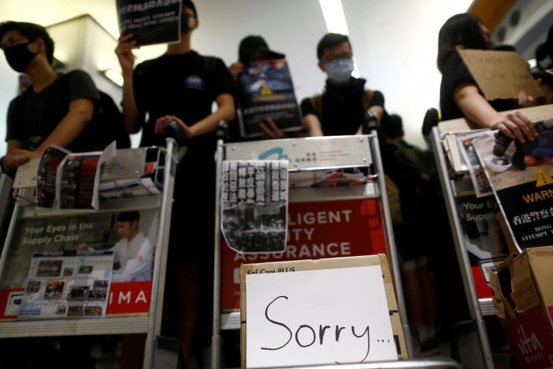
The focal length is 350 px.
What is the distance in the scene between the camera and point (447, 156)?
144 centimetres

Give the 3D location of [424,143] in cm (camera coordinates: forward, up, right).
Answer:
(317, 38, 134)

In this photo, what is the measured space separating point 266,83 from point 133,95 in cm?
77

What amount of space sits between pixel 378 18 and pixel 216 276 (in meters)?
2.49

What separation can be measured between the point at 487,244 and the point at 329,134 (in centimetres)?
98

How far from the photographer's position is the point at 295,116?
2004 millimetres

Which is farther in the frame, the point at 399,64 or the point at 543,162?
the point at 399,64

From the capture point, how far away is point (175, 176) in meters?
1.73

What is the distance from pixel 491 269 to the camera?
1.29 metres

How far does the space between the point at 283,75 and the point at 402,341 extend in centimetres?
165

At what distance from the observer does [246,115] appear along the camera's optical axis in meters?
2.04

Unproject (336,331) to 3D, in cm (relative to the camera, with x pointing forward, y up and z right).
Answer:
(84, -35, 14)

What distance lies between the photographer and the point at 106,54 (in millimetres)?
3196

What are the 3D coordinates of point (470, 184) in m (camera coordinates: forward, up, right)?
(1.42, 0.00, 0.79)

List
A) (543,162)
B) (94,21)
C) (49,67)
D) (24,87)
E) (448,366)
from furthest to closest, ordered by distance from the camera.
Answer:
(94,21)
(24,87)
(49,67)
(543,162)
(448,366)

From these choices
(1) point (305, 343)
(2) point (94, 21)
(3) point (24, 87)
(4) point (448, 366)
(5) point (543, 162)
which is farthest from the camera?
(2) point (94, 21)

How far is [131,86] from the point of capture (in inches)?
77.6

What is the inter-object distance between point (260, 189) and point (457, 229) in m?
0.77

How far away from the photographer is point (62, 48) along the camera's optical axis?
2915mm

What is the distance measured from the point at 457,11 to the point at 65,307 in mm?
2444

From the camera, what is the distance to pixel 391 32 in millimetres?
2787

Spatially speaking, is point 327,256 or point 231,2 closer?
point 327,256

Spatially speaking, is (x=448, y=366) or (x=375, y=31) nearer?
(x=448, y=366)
